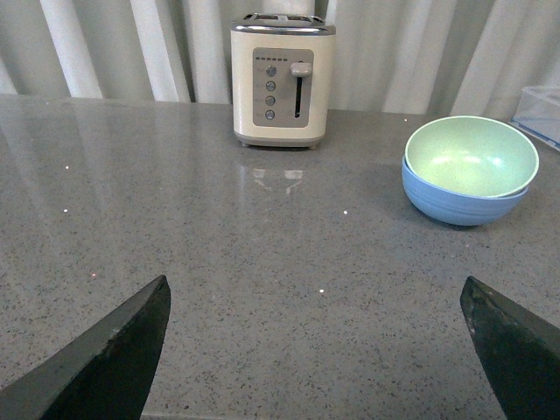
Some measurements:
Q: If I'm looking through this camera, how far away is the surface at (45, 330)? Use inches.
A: I'd say 10.2 inches.
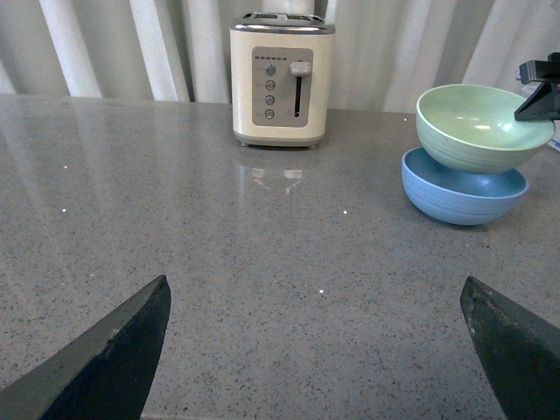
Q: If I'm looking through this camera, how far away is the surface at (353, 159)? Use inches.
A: I'd say 21.5 inches.
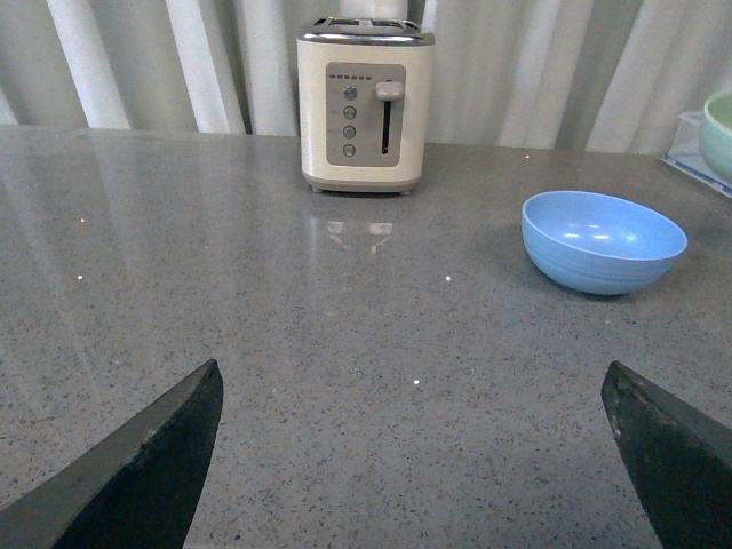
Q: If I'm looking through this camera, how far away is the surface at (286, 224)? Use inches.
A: I'd say 19.4 inches.
